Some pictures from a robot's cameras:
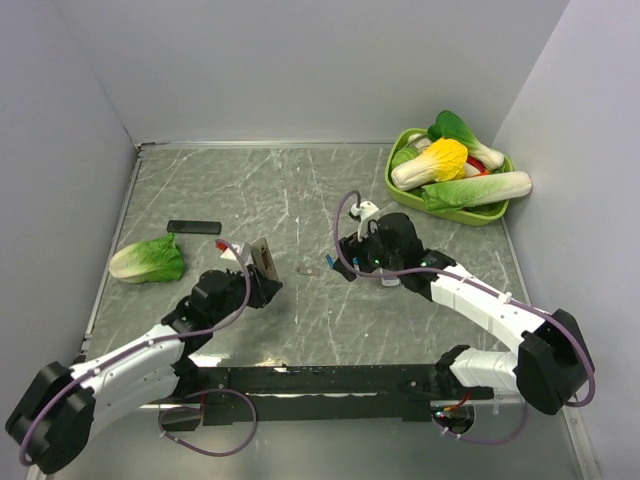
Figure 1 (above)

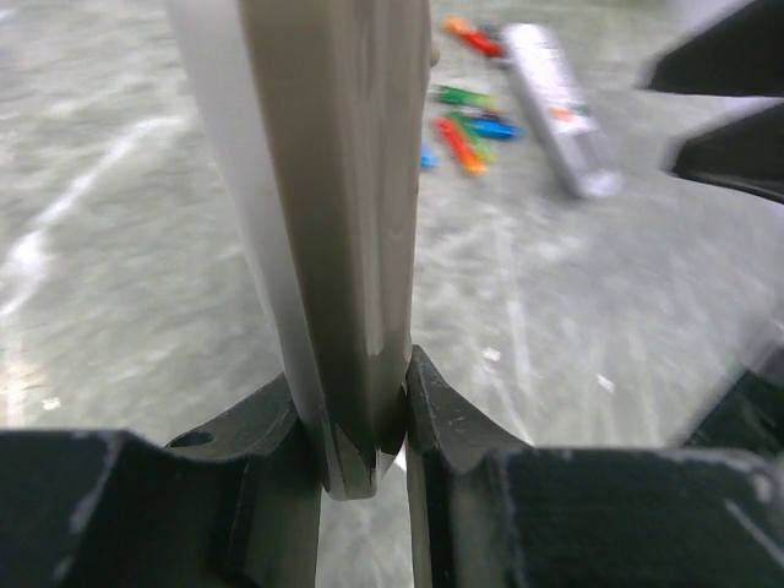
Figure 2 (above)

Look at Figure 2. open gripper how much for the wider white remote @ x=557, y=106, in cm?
4.8 cm

